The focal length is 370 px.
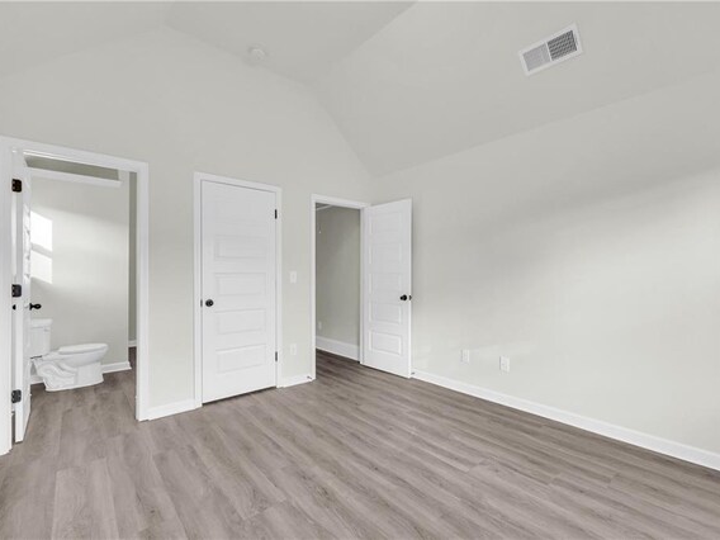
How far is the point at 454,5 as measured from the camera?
105 inches

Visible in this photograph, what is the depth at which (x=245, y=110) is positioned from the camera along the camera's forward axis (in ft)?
12.4

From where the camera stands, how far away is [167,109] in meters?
3.33

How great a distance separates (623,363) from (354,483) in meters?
2.14

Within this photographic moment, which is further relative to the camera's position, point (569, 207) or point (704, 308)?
point (569, 207)

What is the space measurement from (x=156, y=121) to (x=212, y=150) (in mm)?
484

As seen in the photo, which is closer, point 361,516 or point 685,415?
point 361,516

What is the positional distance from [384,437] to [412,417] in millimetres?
471

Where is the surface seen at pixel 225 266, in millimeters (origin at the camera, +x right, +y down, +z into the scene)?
(-1292, -30, 3635)

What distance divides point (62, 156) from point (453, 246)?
11.3 feet

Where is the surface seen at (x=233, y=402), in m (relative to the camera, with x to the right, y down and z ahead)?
(-1.19, 1.26, 3.60)

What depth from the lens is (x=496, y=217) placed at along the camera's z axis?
3520 mm

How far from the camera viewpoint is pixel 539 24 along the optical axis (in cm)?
251

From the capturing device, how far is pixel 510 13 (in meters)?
2.54

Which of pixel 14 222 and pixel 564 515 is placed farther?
pixel 14 222

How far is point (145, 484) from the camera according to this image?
2241mm

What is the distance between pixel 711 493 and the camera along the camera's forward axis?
6.63ft

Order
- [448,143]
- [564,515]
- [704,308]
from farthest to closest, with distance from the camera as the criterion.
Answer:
[448,143]
[704,308]
[564,515]

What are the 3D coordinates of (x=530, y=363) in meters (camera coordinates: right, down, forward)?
(1.53, 0.83, 3.24)

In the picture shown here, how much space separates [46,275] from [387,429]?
4.38m

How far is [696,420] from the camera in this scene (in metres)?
2.36

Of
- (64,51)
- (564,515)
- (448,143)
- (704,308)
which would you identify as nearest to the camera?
(564,515)

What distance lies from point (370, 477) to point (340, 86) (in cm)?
364
